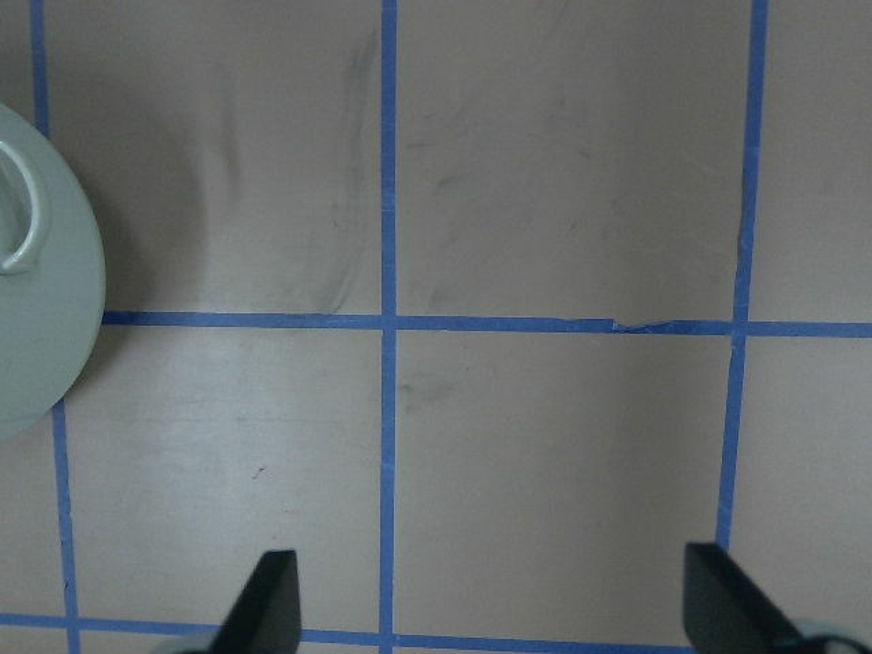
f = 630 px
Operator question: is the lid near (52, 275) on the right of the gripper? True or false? False.
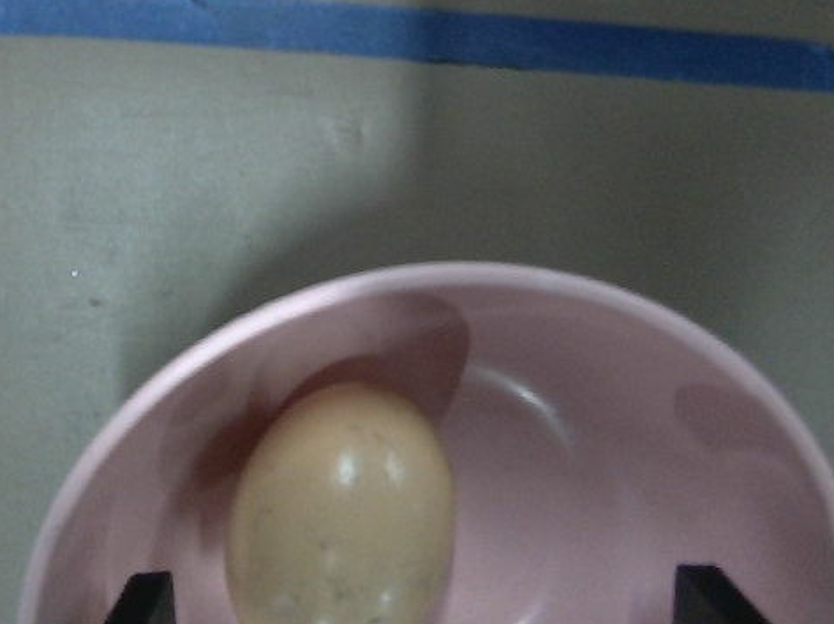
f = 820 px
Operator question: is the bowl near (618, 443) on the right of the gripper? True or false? True.
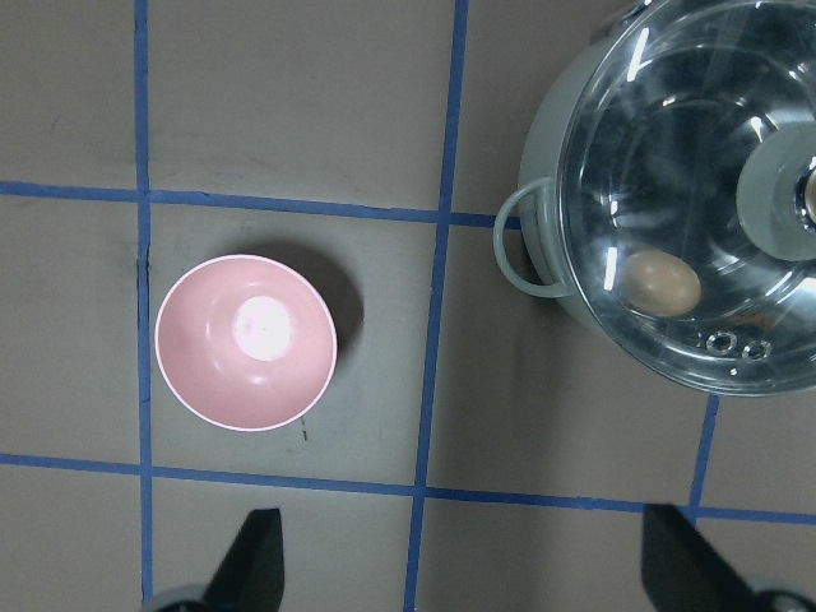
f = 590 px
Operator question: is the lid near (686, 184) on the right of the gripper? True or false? True.
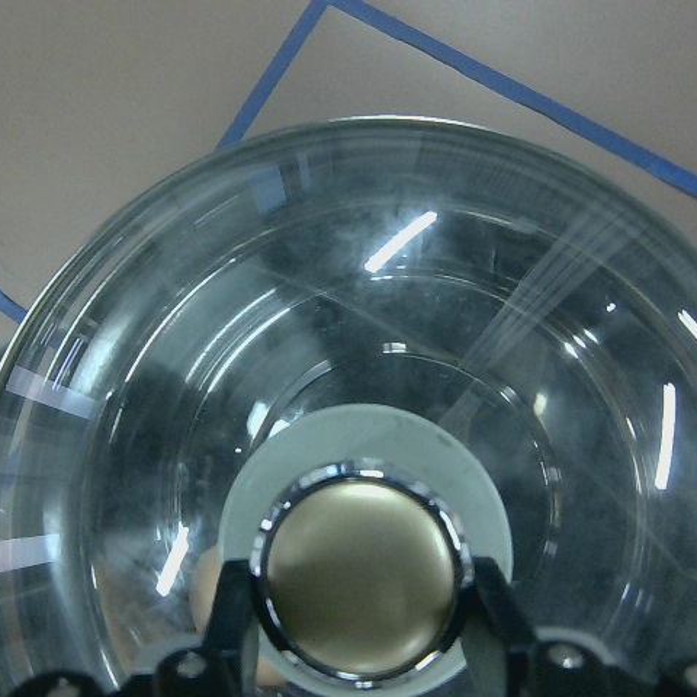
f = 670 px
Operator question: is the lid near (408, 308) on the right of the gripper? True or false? True.
